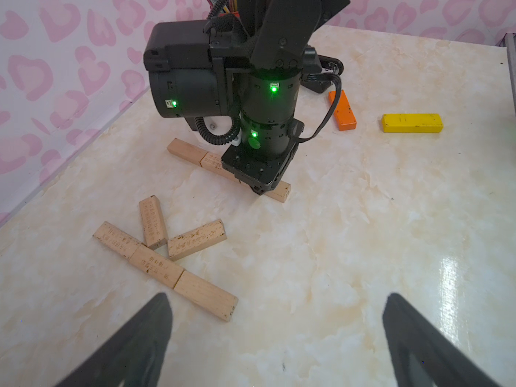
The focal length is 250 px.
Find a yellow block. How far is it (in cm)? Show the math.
Position in the image: (398, 123)
Edges: (382, 123), (442, 123)
Size in pixels = 442 − 382 = 60 px
Real size ≈ 9.5 cm
Distance from the camera = focal length × real size / size in pixels = 250 × 9.5 / 60 = 39.6 cm
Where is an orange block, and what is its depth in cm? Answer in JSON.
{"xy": [344, 115], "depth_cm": 42.9}
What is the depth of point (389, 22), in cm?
62.0
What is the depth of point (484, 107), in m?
0.433
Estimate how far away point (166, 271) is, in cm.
30.8
